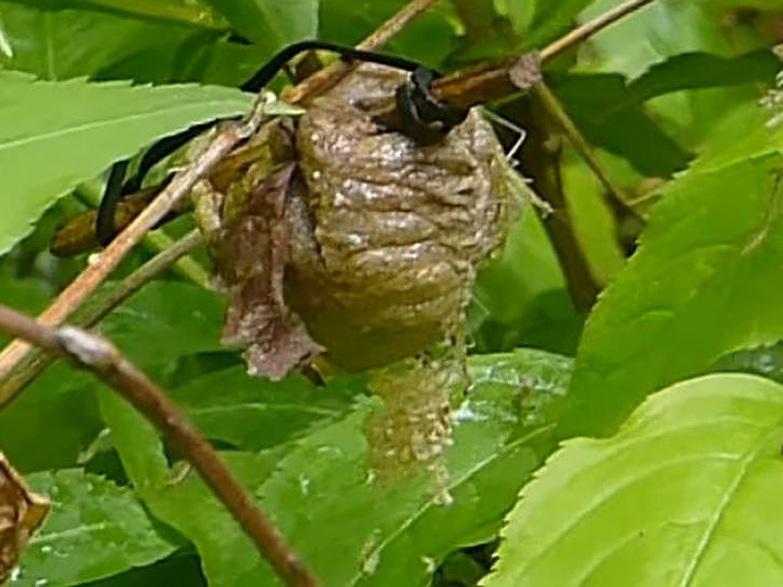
Q: Need depth of the tree branch at (113, 254) from the camera. No need to be exact. Say it as you would aloud.
A: twenty-nine centimetres
Q: Please report the distance between the lens and the green leaf at (731, 275). No need to be exact. Say it as you would aloud.
A: thirty-three centimetres
Q: Work out how far the dried brown leaf at (262, 280) is from the camera's viewpoint. No need to be exact. Say it as you would aloud.
A: thirty centimetres
Q: So how far away from us is the surface at (731, 220) in this picture? No need to be exact. Say it as you would aloud.
A: thirty-two centimetres
Q: I need to know if the surface at (315, 129) is closer than 70 centimetres to the camera.
A: yes
Q: depth from camera for the surface at (771, 169)
No need to be exact. Say it as you would aloud.
A: thirty-two centimetres
